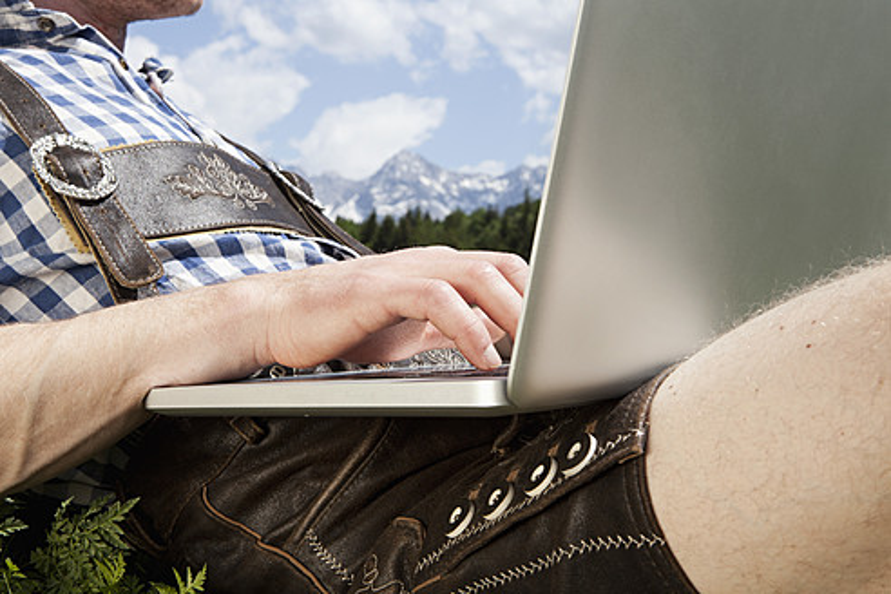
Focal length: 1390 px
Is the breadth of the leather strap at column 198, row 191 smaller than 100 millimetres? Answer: Yes
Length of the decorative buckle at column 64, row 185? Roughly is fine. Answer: 60 millimetres end to end.
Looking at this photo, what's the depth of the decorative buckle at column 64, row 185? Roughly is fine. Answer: I'd say 880 millimetres.
